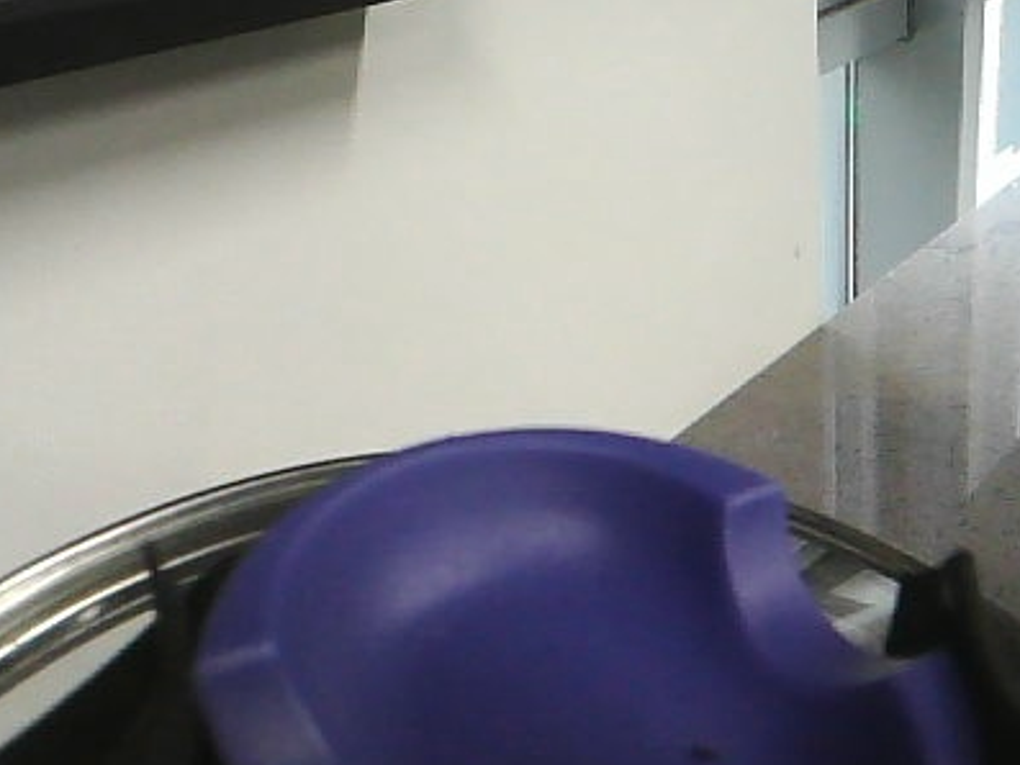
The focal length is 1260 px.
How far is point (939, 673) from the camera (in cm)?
9.7
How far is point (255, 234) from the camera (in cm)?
47.9
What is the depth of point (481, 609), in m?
0.101
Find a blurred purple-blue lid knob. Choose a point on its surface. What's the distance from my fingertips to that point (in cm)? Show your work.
Where the fingertips would meet: pixel (585, 652), depth ~ 11.6 cm
Blurred purple-blue lid knob: pixel (589, 714), depth ~ 9.6 cm
Forward = object depth - fingertip depth = 9.6 - 11.6 = -2.0 cm
Right of the fingertips ~ 0.0 cm
Down from the fingertips ~ -0.1 cm
Total distance = sqrt(forward**2 + right**2 + down**2) = sqrt((-2.0)**2 + 0.0**2 + (-0.1)**2) = 2.0 cm
